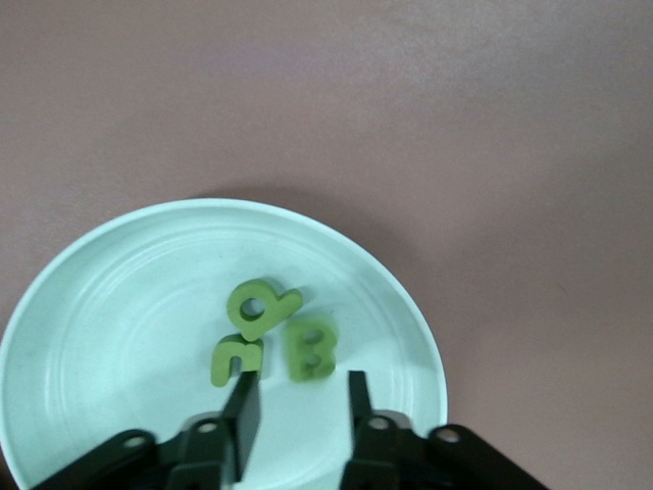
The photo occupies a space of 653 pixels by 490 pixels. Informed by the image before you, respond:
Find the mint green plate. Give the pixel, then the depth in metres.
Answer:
(102,306), 0.183 metres

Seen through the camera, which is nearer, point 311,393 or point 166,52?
point 166,52

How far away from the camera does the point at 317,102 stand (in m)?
0.177

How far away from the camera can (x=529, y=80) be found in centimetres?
17.7

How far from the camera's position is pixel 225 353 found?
0.594ft

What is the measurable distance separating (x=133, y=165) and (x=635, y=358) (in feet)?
0.881

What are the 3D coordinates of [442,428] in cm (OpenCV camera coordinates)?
(3.2, 5.1, 11.1)

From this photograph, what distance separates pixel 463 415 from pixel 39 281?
0.211 m

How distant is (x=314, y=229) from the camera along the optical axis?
160mm

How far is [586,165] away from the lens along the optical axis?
185 millimetres

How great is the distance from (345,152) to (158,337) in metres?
0.125

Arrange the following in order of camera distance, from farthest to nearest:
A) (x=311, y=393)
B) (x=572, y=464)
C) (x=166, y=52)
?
(x=572, y=464) > (x=311, y=393) > (x=166, y=52)

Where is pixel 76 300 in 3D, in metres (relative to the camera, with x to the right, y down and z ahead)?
(-0.114, 0.024, 0.176)

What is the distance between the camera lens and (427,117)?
0.179 meters

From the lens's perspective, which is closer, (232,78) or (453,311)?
(232,78)

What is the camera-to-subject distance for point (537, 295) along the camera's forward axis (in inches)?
7.75

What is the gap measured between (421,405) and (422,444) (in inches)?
2.93

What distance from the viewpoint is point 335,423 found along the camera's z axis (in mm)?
200
